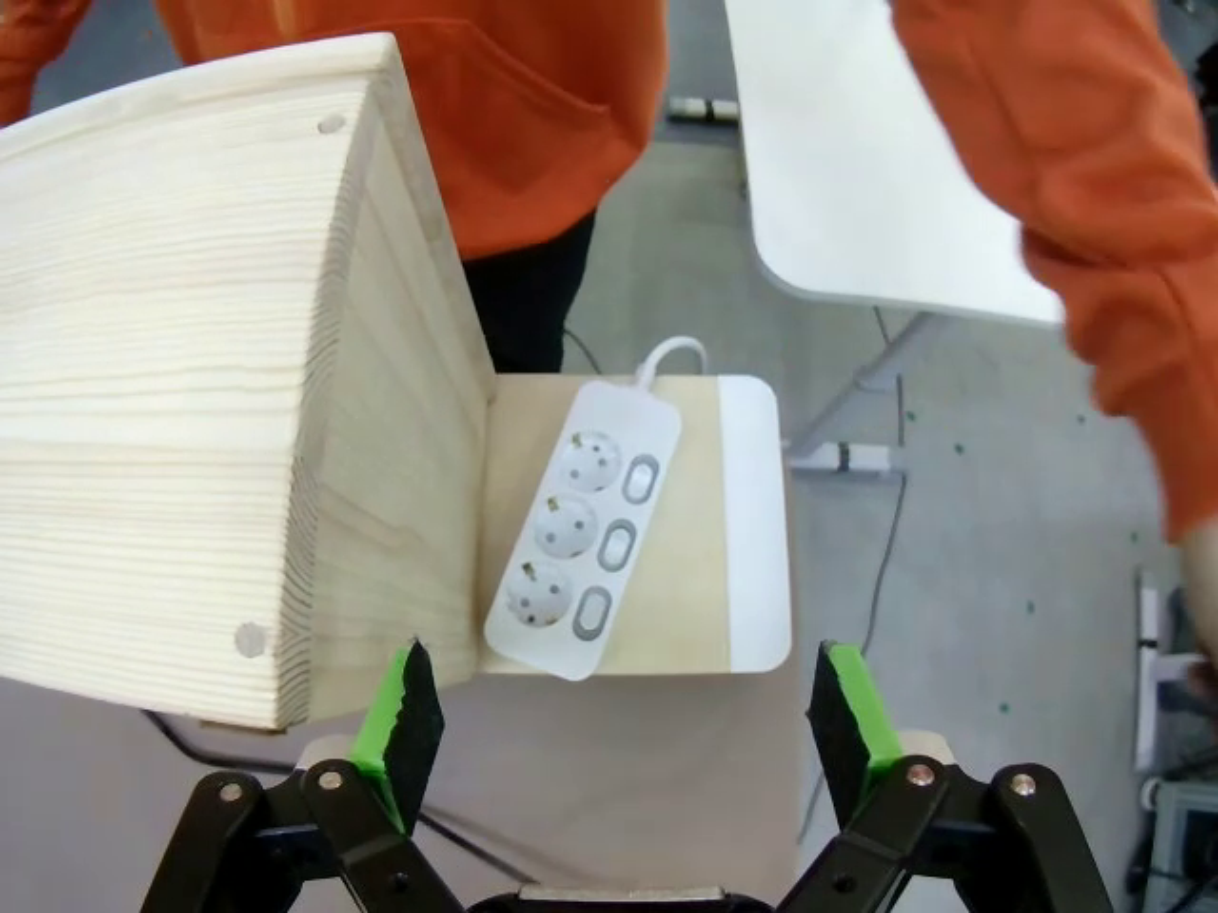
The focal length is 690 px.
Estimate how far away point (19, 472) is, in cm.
14.2
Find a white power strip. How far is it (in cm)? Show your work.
Position in the image: (577, 550)
Edge pixels: (533, 667), (636, 386)
Span in pixels = √((636 - 533)² + (667 - 386)²) = 299 px
True span ≈ 17.9 cm
Distance = focal length × true span / span in pixels = 690 × 17.9 / 299 = 41.3 cm
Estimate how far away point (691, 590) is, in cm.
42.8
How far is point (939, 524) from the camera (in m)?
1.415
